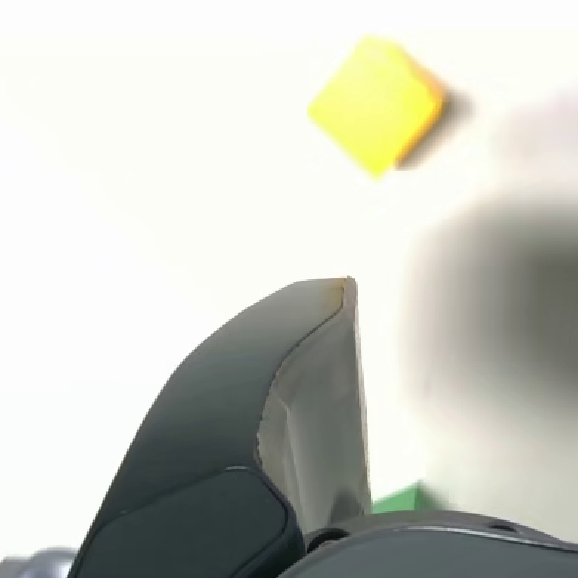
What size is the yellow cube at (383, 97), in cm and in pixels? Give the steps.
Real span ≈ 4.4 cm
Endpoints: (341, 146), (414, 63)
Span in pixels = sqrt((414 - 341)^2 + (146 - 63)^2) = 111 px
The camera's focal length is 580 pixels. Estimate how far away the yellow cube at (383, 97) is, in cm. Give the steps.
Distance from the camera = focal length * real span / span in pixels = 580 * 4.4 / 111 = 23.0 cm
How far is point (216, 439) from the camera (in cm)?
7.9
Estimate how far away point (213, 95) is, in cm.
26.5
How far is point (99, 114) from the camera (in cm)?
28.0
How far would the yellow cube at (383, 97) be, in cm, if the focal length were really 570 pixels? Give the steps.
Distance from the camera = focal length * real span / span in pixels = 570 * 4.4 / 111 = 22.6 cm
